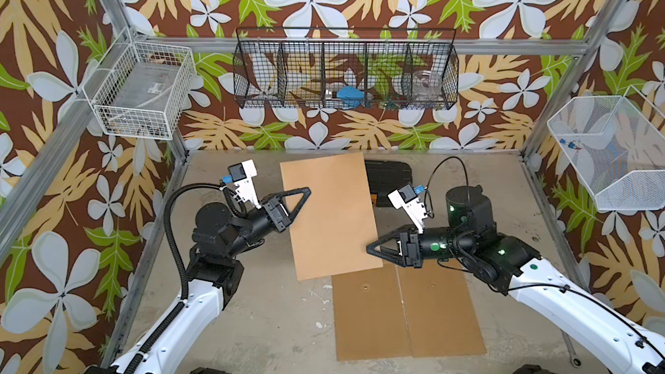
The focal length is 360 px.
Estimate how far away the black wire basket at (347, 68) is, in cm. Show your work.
Edge pixels: (347, 28), (347, 108)
True size ≈ 21.0 cm
Size in the image = 108 − 28 = 80 px
Depth = focal length × true size ÷ size in the image = 360 × 21.0 ÷ 80 = 94.5 cm
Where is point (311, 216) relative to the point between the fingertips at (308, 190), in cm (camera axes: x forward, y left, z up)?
0.2, -0.5, -5.2
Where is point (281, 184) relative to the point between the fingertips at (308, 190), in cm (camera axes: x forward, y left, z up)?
-1.3, 5.1, 1.3
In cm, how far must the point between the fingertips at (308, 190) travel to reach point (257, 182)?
10.4
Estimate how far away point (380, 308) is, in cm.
89.5
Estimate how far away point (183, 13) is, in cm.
90.2
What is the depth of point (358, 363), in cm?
82.2
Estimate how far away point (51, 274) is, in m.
0.693
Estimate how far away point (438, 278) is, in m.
0.949
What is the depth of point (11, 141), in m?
0.603
